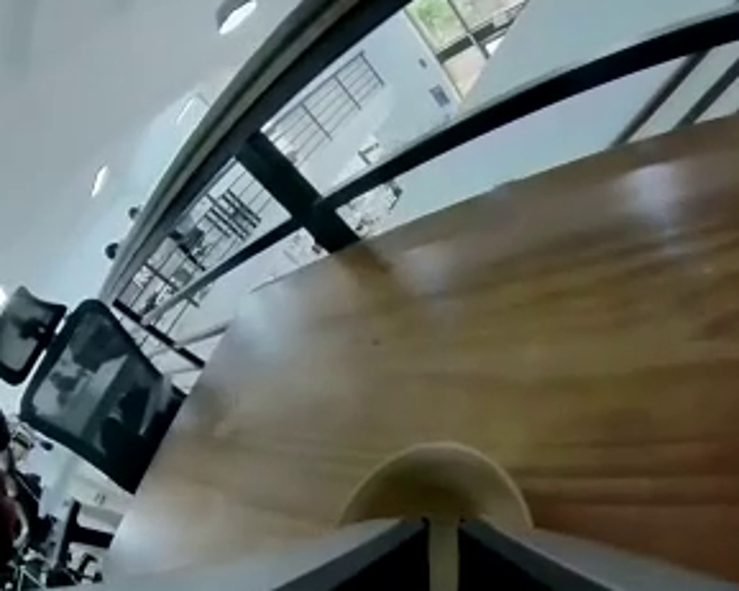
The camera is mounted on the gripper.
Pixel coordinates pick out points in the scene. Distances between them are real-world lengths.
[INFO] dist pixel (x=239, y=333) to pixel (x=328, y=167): 6.42 meters
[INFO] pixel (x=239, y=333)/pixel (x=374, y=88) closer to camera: Pixel (x=239, y=333)
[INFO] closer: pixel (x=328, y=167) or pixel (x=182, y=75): Pixel (x=182, y=75)
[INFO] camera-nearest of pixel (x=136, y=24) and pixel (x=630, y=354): Pixel (x=630, y=354)
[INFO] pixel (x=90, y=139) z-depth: 4.51 meters
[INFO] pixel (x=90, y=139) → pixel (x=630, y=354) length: 6.13 meters
